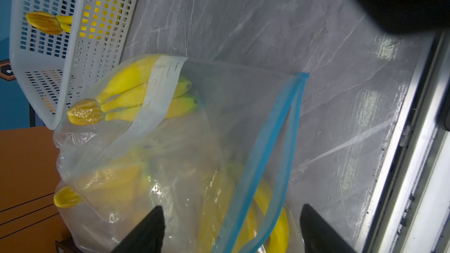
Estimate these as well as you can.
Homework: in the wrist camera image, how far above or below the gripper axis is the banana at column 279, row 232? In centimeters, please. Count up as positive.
-13.4
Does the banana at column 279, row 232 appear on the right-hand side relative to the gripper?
Yes.
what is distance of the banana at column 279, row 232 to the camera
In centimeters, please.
22.0
